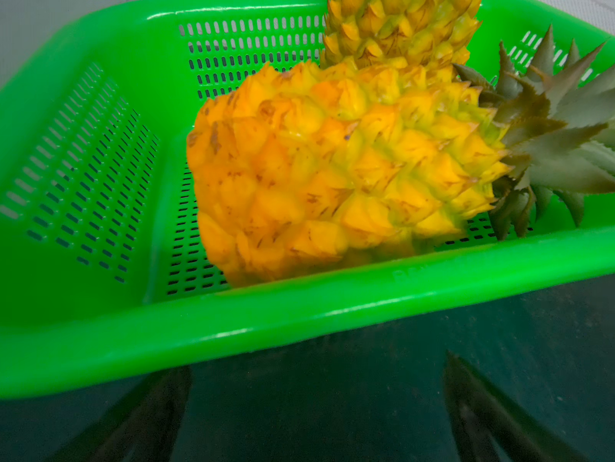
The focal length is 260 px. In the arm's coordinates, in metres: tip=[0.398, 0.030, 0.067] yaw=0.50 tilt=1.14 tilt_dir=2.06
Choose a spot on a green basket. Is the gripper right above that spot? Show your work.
Green basket: pixel (310, 308)
Where the gripper would land: (315, 369)
Gap right in the image ≈ -0.002 m
Gap up in the image ≈ 0.009 m
Image right, in the arm's axes = (cos(yaw), sin(yaw)) = (cos(0.50), sin(0.50)) = (0.878, 0.479)
Image up, in the arm's axes = (-sin(yaw), cos(yaw)) = (-0.479, 0.878)
Move = gap right · image right + gap up · image up = -0.002 · (0.878, 0.479) + 0.009 · (-0.479, 0.878) = (-0.006, 0.007) m
New position = tip + move = (0.398, 0.030) + (-0.006, 0.007) = (0.392, 0.037) m
Length of the move = √((-0.006)² + 0.007²) = 0.009 m
Lined up (within 0.02 m)? 0.009 < 0.02, so yes
